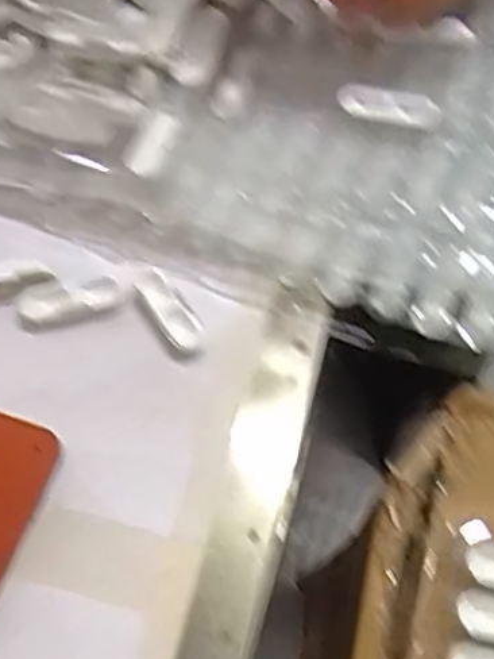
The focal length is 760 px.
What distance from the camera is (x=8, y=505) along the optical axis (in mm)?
442

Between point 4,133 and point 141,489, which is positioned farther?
point 4,133

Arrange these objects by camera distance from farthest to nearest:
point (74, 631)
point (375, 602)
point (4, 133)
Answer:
point (4, 133) → point (375, 602) → point (74, 631)

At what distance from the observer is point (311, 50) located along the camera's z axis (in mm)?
558

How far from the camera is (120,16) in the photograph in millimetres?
551

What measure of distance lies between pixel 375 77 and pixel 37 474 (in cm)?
35.0

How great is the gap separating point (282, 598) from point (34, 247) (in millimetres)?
582

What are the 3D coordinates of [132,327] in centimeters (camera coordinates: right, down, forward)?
(-7.3, 0.0, 48.9)

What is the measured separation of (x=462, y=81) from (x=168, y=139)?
0.677 ft

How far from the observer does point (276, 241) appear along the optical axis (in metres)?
0.51

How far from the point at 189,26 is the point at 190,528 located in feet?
1.13

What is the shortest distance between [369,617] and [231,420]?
15.0 centimetres

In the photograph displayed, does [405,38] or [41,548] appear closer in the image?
[41,548]

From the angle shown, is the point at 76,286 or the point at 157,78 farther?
the point at 157,78

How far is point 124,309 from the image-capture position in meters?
0.49

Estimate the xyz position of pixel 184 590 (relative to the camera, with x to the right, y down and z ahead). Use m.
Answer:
(-0.036, 0.148, 0.420)

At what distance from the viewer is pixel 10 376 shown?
0.49 m

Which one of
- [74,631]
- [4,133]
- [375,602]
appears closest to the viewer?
[74,631]

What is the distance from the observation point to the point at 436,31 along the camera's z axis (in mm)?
523

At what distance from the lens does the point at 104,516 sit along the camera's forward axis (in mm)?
444

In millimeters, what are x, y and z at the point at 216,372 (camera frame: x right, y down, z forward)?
(-19, 27, 475)

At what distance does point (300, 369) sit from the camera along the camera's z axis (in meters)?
0.48

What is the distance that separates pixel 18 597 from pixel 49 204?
0.26m
